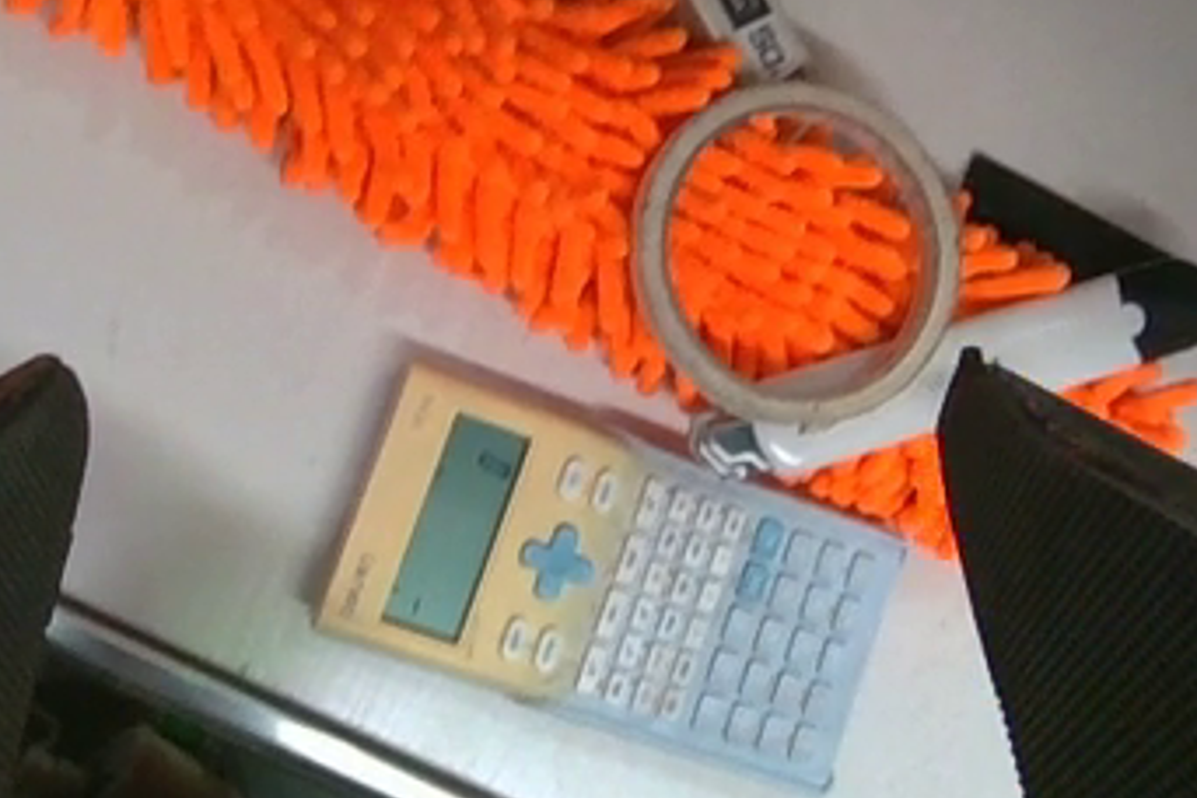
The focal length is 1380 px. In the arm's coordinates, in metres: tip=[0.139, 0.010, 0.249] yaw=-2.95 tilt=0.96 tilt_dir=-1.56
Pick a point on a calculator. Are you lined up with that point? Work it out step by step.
Calculator: at (537, 554)
Where the gripper would land, going straight down: (298, 336)
Offset right in the picture: about 0.064 m
Offset up in the picture: about -0.060 m
Picture right, in the arm's axes = (cos(yaw), sin(yaw)) = (cos(-2.95), sin(-2.95)) = (-0.982, -0.190)
Picture up, in the arm's axes = (-sin(yaw), cos(yaw)) = (0.190, -0.982)
Move = offset right * picture right + offset up * picture up = 0.064 * (-0.982, -0.190) + (-0.060) * (0.190, -0.982) = (-0.074, 0.047) m
Goal = tip + move = (0.139, 0.010) + (-0.074, 0.047) = (0.065, 0.057) m
Length of the move = sqrt((-0.074)^2 + 0.047^2) = 0.088 m
Lined up (within 0.02 m)? 0.088 >= 0.02, so no
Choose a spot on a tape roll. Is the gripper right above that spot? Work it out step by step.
Tape roll: at (848, 117)
Where the gripper would land, going straight down: (298, 336)
Offset right in the picture: about 0.144 m
Offset up in the picture: about 0.060 m
Picture right, in the arm's axes = (cos(yaw), sin(yaw)) = (cos(-2.95), sin(-2.95)) = (-0.982, -0.190)
Picture up, in the arm's axes = (-sin(yaw), cos(yaw)) = (0.190, -0.982)
Move = offset right * picture right + offset up * picture up = 0.144 * (-0.982, -0.190) + 0.060 * (0.190, -0.982) = (-0.130, -0.086) m
Goal = tip + move = (0.139, 0.010) + (-0.130, -0.086) = (0.009, -0.076) m
Length of the move = sqrt((-0.130)^2 + (-0.086)^2) = 0.156 m
Lined up (within 0.02 m)? 0.156 >= 0.02, so no
